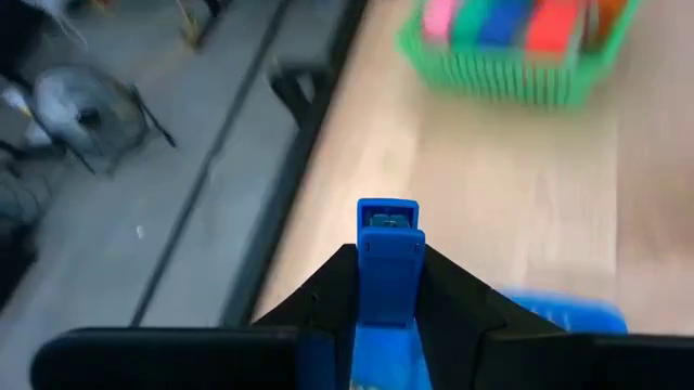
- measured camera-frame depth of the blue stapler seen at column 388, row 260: 0.090 metres
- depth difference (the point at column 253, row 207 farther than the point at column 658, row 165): 1.279 metres
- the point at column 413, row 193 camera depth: 0.278 metres
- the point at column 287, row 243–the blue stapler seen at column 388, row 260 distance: 0.224 metres
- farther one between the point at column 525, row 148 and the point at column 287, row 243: the point at column 287, row 243
